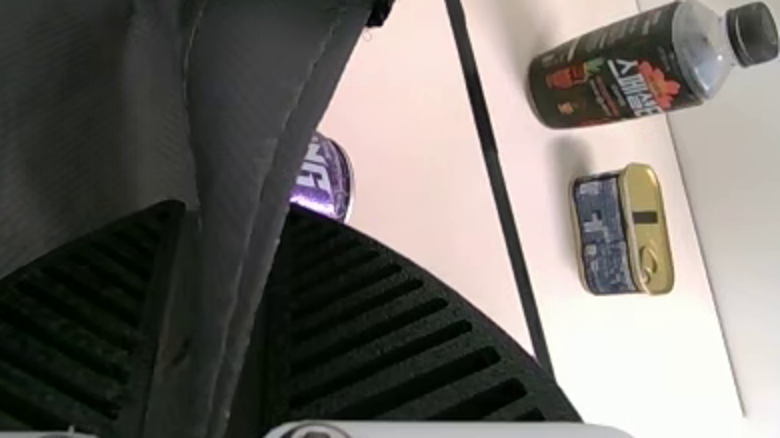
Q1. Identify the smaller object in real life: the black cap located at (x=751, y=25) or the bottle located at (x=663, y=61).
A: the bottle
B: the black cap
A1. B

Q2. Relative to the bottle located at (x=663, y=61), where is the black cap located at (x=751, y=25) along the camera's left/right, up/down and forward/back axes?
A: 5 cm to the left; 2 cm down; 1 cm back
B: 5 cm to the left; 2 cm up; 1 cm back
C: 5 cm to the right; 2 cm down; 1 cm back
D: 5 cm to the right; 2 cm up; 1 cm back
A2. D

